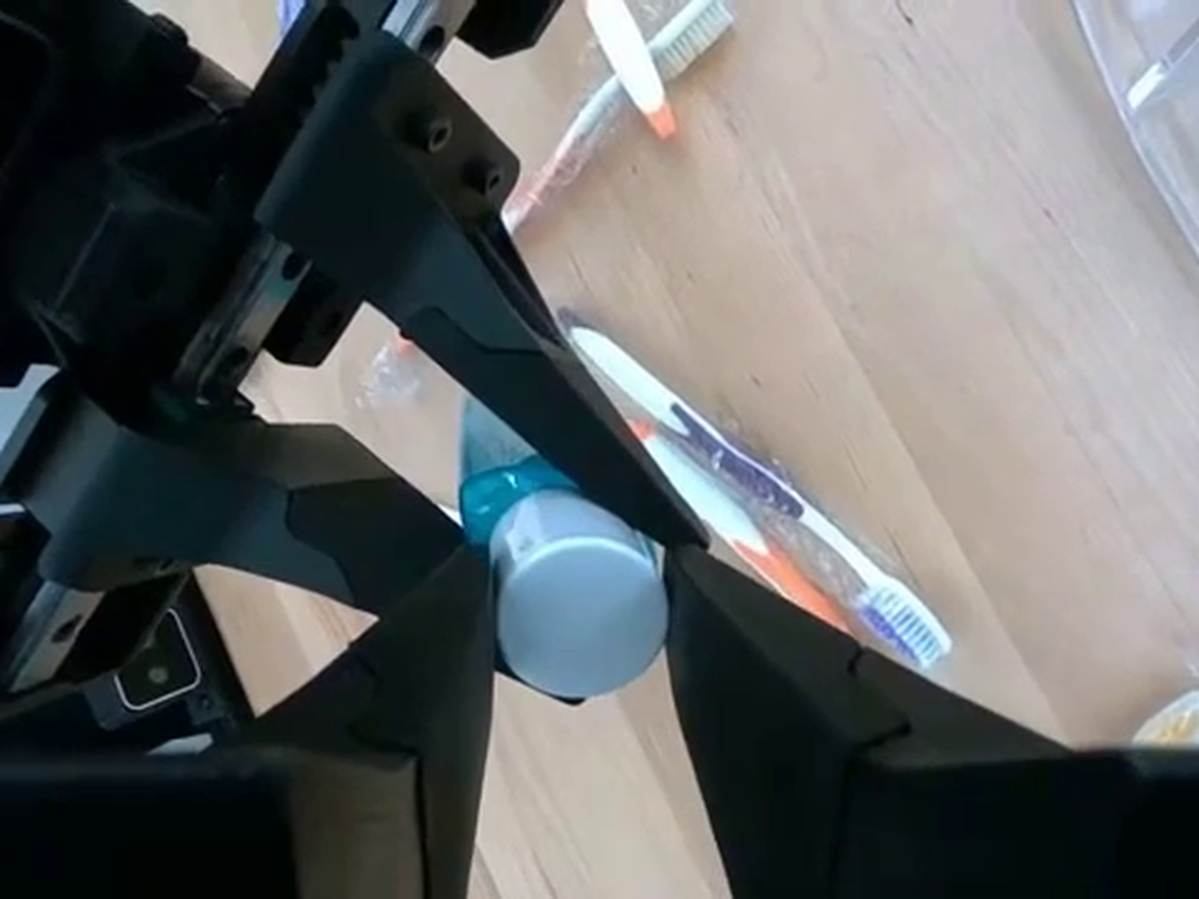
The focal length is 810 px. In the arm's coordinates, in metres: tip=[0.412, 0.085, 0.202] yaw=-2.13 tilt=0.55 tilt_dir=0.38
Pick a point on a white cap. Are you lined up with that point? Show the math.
White cap: at (583, 608)
Going straight down, the gripper lands at: (791, 471)
Gap right in the image ~ 0.000 m
Gap up in the image ~ -0.002 m
Image right, in the arm's axes = (cos(yaw), sin(yaw)) = (cos(-2.13), sin(-2.13)) = (-0.531, -0.848)
Image up, in the arm's axes = (-sin(yaw), cos(yaw)) = (0.848, -0.531)
Move = gap right * image right + gap up * image up = 0.000 * (-0.531, -0.848) + (-0.002) * (0.848, -0.531) = (-0.002, 0.001) m
Target = tip + move = (0.412, 0.085) + (-0.002, 0.001) = (0.410, 0.086) m
Distance to move = sqrt((-0.002)**2 + 0.001**2) = 0.002 m
Lined up (within 0.02 m)? 0.002 < 0.02, so yes
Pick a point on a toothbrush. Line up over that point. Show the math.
Toothbrush: at (883, 603)
Going straight down, the gripper lands at: (791, 471)
Gap right in the image ~ 0.032 m
Gap up in the image ~ -0.045 m
Image right, in the arm's axes = (cos(yaw), sin(yaw)) = (cos(-2.13), sin(-2.13)) = (-0.531, -0.848)
Image up, in the arm's axes = (-sin(yaw), cos(yaw)) = (0.848, -0.531)
Move = gap right * image right + gap up * image up = 0.032 * (-0.531, -0.848) + (-0.045) * (0.848, -0.531) = (-0.055, -0.003) m
Target = tip + move = (0.412, 0.085) + (-0.055, -0.003) = (0.357, 0.082) m
Distance to move = sqrt((-0.055)**2 + (-0.003)**2) = 0.055 m
Lined up to begin with (within 0.02 m)? 0.055 >= 0.02, so no
